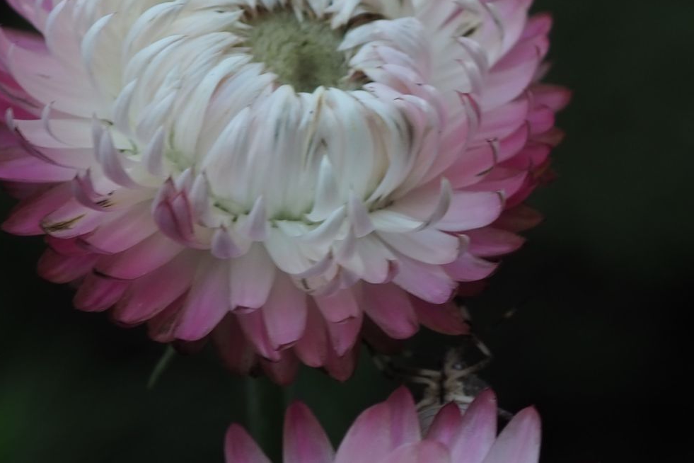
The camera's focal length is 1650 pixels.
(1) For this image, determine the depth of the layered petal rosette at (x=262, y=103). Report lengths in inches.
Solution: Its depth is about 5.4in.
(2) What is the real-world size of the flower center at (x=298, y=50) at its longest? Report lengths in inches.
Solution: Around 0.5in, longest side.
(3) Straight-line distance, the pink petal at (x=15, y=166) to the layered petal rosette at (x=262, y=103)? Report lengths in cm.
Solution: Close to 2.1cm.
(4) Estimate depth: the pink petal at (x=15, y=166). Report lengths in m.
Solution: Estimated at 0.136m.
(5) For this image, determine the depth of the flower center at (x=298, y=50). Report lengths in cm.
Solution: About 14.8cm from the camera.
